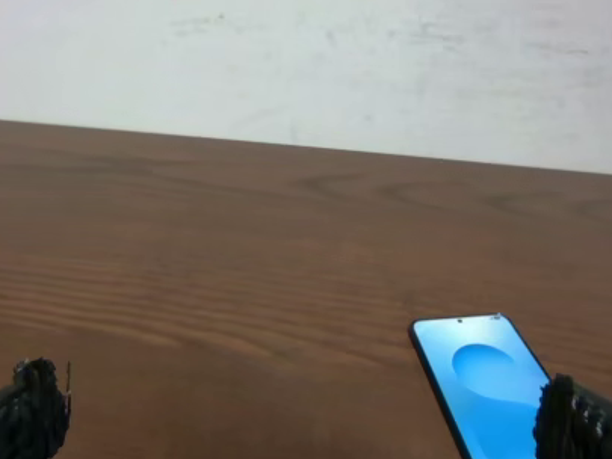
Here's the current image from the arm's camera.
- What distance separates the spot at pixel <348, 233> from the camera, in centimetres?
- ~45.0 cm
- How far off is the spot at pixel <513, 422> from whoever took this picture, in centimetres?
- ~27.9 cm
- i need the depth for the spot at pixel <64, 62>
Give it in centimetres.
- ~58.1 cm
- Guess how far the spot at pixel <154, 420> is from the lens. Give it in centimetres.
- ~27.3 cm
- The spot at pixel <467, 109> and the spot at pixel <218, 261>: which of them is farther from the lens?
- The spot at pixel <467, 109>
- Need depth of the spot at pixel <526, 278> from the camera. Give it in centimetres.
- ~40.9 cm
